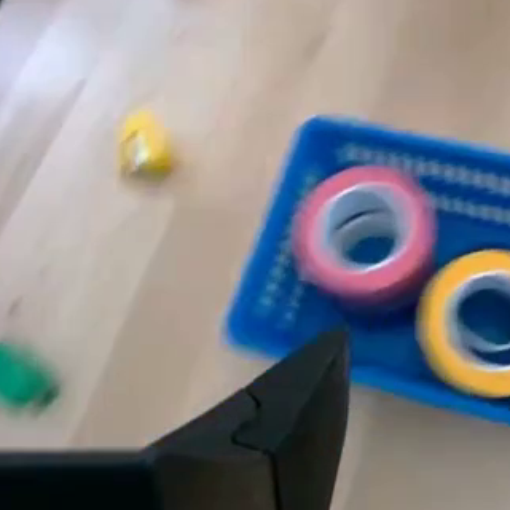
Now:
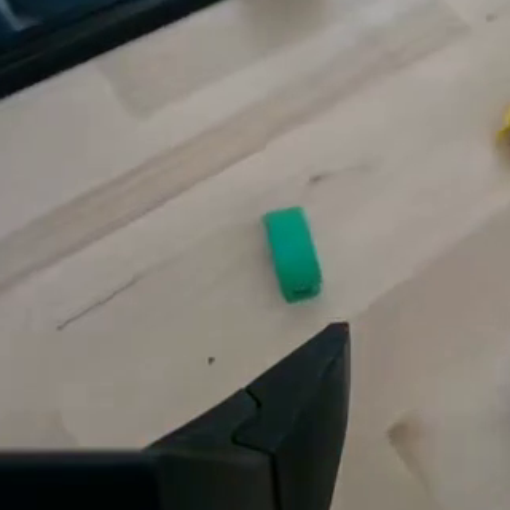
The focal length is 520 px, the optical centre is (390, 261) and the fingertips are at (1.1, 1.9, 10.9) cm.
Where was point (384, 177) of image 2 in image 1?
[64, 267]
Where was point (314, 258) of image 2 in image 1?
[39, 373]
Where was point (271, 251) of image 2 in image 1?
out of view
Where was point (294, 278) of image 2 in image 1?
[29, 396]
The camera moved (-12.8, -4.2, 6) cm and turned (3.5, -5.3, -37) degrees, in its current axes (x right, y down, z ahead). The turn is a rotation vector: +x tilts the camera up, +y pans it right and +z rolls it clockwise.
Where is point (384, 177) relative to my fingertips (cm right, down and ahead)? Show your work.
Same point in image 1: (64, 267)
Lens distortion: small
Without the rotation = (64, 267) rotated by (-3.5, 5.3, 37) degrees = (175, 124)
Parallax in x = 175 - 384 = -209 px
Pixels from centre = 175 - 390 = -215 px
Depth = (focal length · move right - pixels from centre · move ahead) / parallax = (520 · (-12.8) - (-215) · 6) / (-209) = (-6656 - (-1290)) / (-209) = -5366 / (-209) = 25.7 cm
Right of the camera = (x - centre x) · depth / focal length = (384 - 390) · 25.7 / 520 = -0.3 cm
Down from the camera = (y - centre y) · depth / focal length = (177 - 261) · 25.7 / 520 = -4.2 cm
From the fingertips = (right, down, depth) - fingertips = (-0.3, -4.2, 25.7) - (1.1, 1.9, 10.9) = (-1.4, -6.1, 14.8) cm
Would closing now pinch that exact spot? no
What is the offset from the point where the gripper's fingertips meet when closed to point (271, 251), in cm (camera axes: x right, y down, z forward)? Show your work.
Same point in image 1: out of view, so can't triangulate
Depth ≈ 21.3 cm
Right of the camera = (x - centre x) · depth / focal length = (271 - 390) · 21.3 / 520 = -4.9 cm
Down from the camera = (y - centre y) · depth / focal length = (251 - 261) · 21.3 / 520 = -0.4 cm
From the fingertips = (right, down, depth) - fingertips = (-4.9, -0.4, 21.3) - (1.1, 1.9, 10.9) = (-6.0, -2.3, 10.4) cm
Would closing now pinch that exact spot? no
